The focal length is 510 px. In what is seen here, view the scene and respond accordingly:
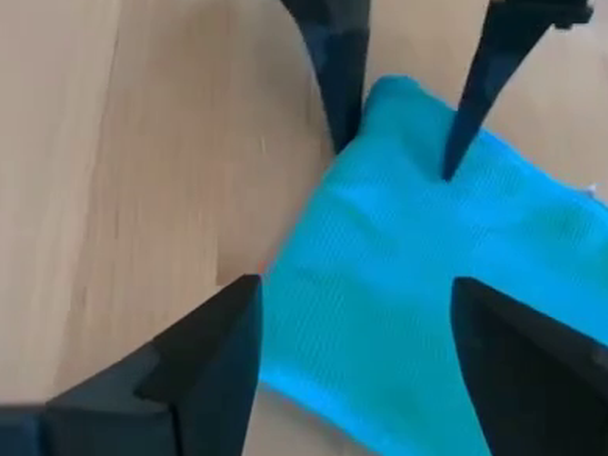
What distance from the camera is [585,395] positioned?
2.62 inches

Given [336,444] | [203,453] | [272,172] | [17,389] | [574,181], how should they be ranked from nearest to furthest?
1. [203,453]
2. [17,389]
3. [336,444]
4. [272,172]
5. [574,181]

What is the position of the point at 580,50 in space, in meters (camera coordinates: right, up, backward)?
(0.173, 0.111, -0.307)

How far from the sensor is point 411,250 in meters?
0.205

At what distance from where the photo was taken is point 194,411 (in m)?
0.063

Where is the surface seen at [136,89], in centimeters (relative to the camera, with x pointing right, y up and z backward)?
(-6.5, 5.4, -19.9)

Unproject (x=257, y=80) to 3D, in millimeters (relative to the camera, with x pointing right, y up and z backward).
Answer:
(-20, 64, -219)

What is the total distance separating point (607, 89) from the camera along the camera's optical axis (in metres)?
0.303

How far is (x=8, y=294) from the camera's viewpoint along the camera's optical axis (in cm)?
16.1

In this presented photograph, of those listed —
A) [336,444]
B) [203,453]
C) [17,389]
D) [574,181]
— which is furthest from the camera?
[574,181]

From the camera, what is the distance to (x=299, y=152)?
0.701 feet

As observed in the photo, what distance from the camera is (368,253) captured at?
19.8 cm

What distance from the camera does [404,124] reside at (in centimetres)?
21.9

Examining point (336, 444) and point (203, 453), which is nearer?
point (203, 453)

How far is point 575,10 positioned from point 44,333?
0.194 meters

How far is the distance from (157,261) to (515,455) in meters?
0.130

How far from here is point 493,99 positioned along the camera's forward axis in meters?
0.184

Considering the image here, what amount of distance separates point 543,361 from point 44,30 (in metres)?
0.204

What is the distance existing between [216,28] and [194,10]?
1.2cm

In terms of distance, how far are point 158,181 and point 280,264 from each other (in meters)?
0.055

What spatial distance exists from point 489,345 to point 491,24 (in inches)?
4.64

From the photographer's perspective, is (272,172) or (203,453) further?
(272,172)

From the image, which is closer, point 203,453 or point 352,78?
point 203,453
